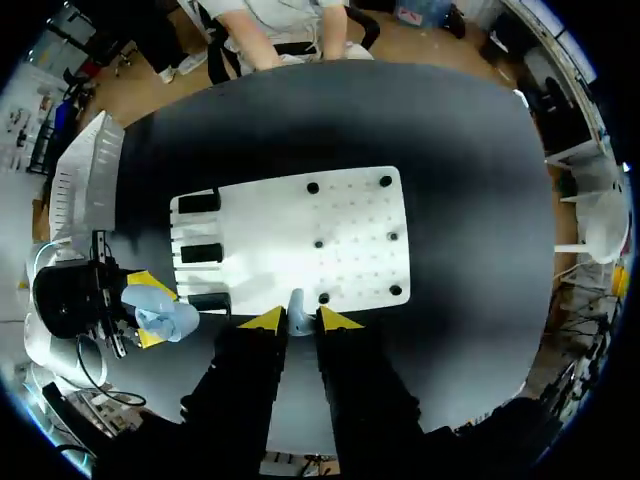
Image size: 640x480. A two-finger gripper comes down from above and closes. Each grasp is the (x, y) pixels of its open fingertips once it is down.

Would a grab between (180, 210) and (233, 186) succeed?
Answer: Yes

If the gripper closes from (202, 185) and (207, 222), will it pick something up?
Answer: Yes

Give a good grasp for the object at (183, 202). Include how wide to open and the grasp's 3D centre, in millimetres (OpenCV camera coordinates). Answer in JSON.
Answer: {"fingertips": [[205, 187], [205, 221]], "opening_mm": 42, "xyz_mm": [-126, -36, 236]}

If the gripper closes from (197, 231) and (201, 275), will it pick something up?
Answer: Yes

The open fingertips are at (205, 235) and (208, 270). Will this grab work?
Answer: Yes

